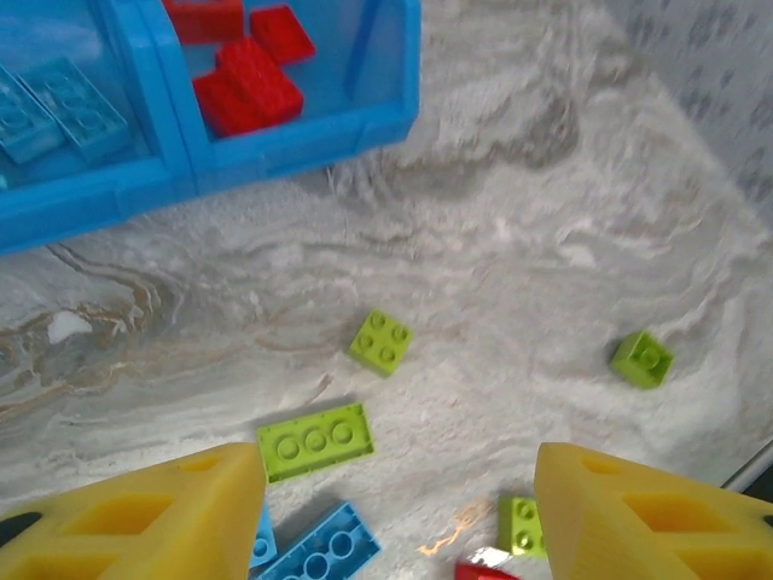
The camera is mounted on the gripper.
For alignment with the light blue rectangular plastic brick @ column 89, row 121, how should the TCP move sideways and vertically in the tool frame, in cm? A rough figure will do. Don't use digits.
nineteen centimetres to the left / four centimetres up
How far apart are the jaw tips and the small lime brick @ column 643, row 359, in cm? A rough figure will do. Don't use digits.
thirty-one centimetres
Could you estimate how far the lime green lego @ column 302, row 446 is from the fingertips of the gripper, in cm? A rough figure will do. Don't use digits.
nineteen centimetres
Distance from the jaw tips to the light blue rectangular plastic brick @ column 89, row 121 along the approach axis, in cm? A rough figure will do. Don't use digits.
twenty-four centimetres
